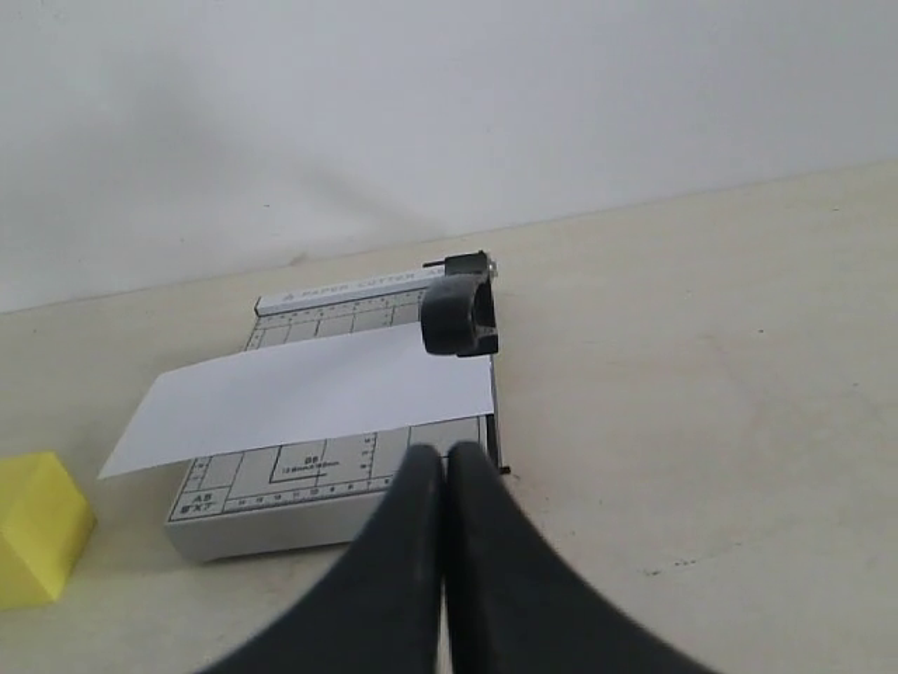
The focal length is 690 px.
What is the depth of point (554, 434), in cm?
42.4
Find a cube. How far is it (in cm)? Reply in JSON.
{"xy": [48, 520], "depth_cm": 40.2}
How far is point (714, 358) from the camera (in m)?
0.451
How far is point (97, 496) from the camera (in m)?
0.470
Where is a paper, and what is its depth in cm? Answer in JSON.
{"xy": [372, 379], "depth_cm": 44.9}
